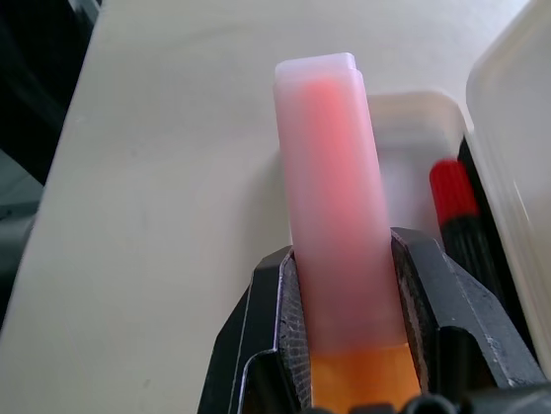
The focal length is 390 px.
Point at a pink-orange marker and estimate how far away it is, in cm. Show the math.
Position in the image: (339, 219)
Opposite edges: (293, 240), (388, 228)
Size in the image = √((388 − 293)² + (240 − 228)²) = 96 px
Actual size ≈ 2.3 cm
Depth = focal length × actual size / size in the image = 390 × 2.3 / 96 = 9.3 cm
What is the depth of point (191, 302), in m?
0.16
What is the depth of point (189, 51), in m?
0.24
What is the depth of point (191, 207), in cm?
18.6
